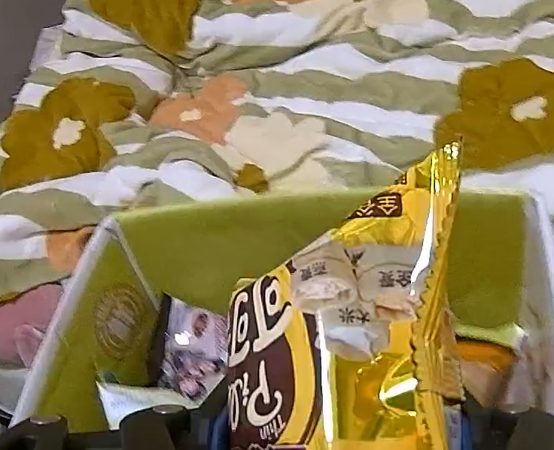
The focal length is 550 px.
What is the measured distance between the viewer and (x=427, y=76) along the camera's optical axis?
792mm

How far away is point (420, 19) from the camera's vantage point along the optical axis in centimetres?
86.4

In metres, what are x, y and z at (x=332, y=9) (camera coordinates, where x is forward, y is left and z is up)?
(0.927, -0.091, 0.380)

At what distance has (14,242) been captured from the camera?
0.75 meters

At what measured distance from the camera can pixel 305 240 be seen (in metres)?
0.30

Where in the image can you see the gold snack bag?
(363,358)

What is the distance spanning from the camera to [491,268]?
0.27 metres

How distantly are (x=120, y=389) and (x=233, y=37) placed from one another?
2.622 ft

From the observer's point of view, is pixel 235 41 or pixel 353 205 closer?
pixel 353 205

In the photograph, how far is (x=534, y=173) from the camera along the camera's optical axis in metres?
0.60

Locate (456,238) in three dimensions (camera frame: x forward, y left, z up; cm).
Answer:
(26.6, -8.9, -0.6)

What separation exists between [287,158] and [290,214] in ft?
1.57

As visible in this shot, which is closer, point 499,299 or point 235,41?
point 499,299

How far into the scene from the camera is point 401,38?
859mm

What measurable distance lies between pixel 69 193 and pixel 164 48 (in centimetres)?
38.8

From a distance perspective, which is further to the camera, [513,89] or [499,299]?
[513,89]

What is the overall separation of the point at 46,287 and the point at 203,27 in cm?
55.3

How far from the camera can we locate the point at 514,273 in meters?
0.26
